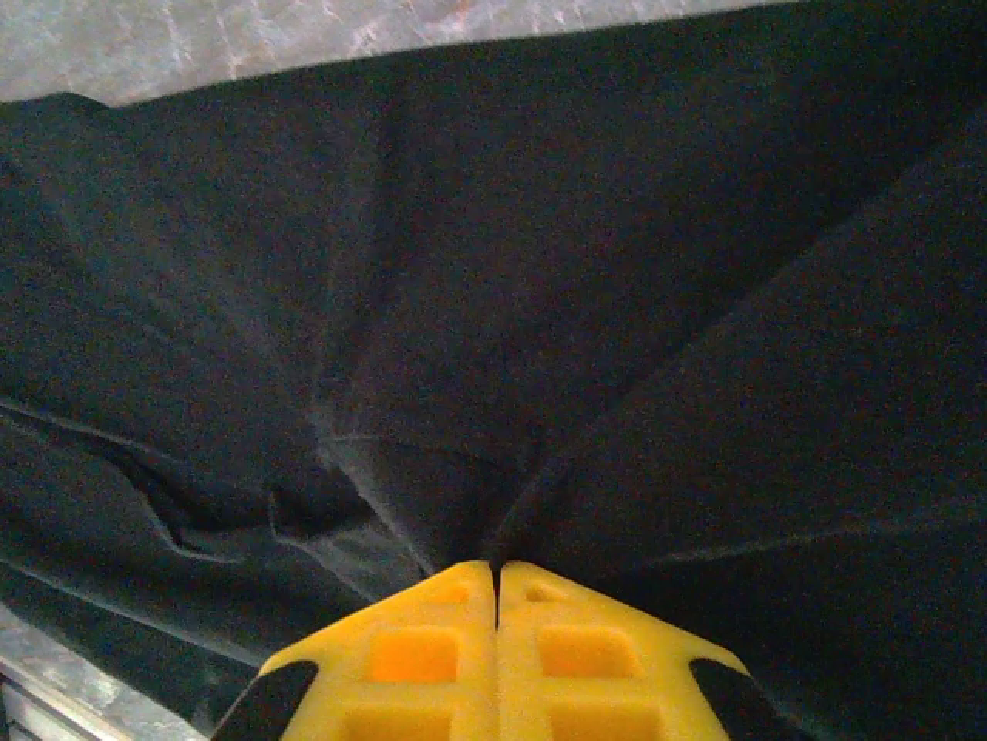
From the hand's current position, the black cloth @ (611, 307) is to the right.
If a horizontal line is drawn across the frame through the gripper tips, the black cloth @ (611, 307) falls above it.
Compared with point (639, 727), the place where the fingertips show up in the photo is higher.
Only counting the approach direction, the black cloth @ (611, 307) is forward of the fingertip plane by 0.05 m.
